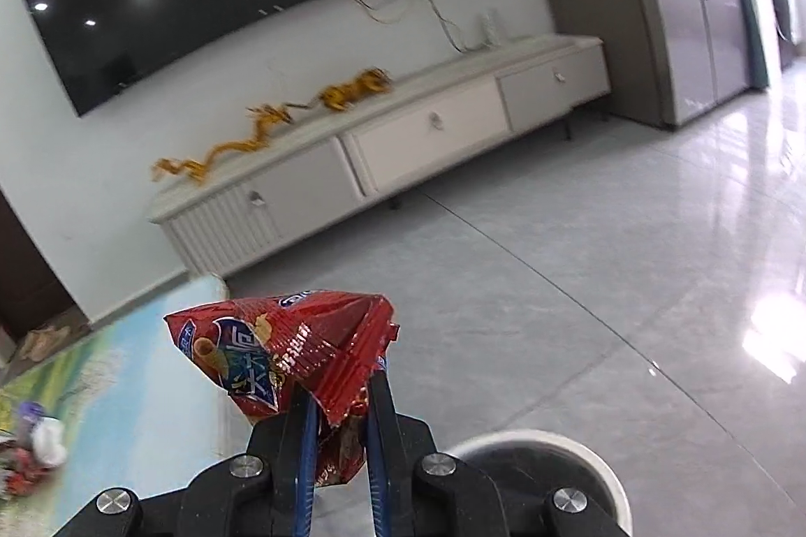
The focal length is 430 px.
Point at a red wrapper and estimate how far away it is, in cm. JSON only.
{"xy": [324, 341], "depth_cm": 10.9}
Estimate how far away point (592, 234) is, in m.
1.031
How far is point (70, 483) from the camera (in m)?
0.321
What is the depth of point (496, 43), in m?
1.518
